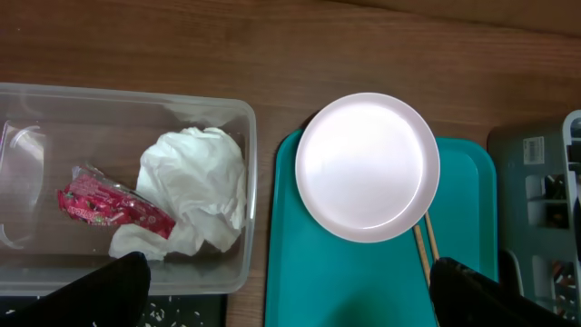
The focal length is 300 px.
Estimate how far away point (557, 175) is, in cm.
33.5
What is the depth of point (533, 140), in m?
0.365
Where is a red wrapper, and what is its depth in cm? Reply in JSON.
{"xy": [97, 203], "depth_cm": 32.5}
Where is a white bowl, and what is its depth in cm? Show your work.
Pixel: (368, 157)
Endpoints: (367, 93), (367, 242)
Apparent size = 242 − 93 = 149 px
Real size ≈ 18.9 cm
Depth = focal length × real size ÷ apparent size = 300 × 18.9 ÷ 149 = 38.1 cm
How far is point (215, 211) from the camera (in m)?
0.349
